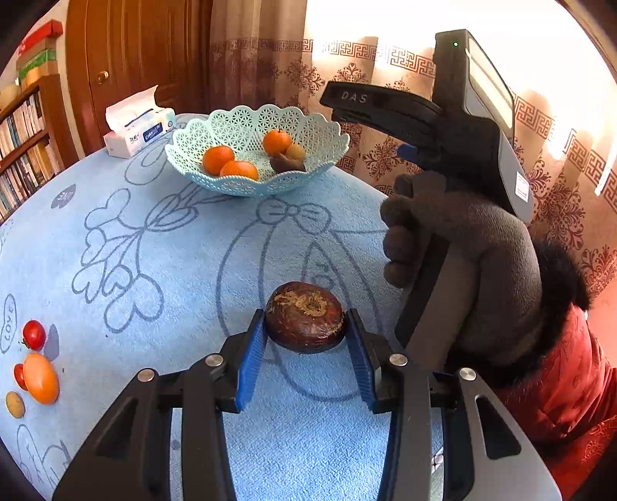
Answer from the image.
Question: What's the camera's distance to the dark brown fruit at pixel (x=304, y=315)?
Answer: About 11.2 centimeters from the camera.

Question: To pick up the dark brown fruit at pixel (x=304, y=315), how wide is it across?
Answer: Maybe 3.9 centimeters.

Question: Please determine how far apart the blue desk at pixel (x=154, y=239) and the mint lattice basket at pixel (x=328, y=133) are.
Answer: It comes to 25.1 centimeters.

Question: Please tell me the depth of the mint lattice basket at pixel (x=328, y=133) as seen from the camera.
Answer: Close to 29.1 centimeters.

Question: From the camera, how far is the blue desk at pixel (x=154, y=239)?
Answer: That's 19.8 centimeters.

